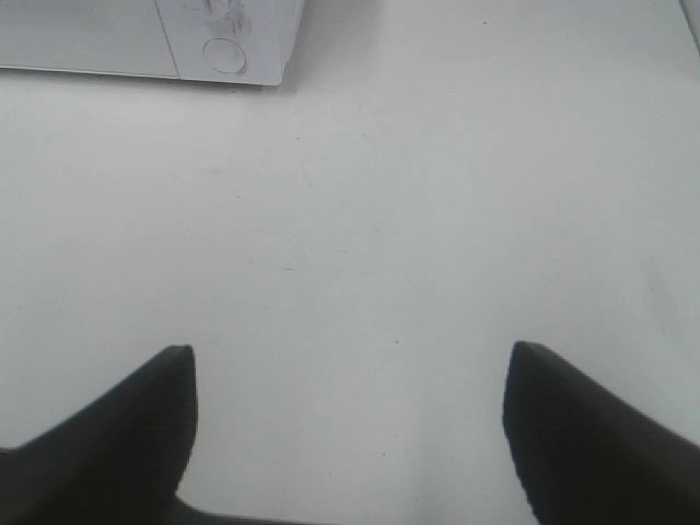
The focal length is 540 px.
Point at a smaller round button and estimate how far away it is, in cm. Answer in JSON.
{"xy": [224, 54], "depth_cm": 46.5}
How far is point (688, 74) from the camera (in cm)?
52.8
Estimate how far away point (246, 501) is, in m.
0.323
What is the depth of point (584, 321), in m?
0.386
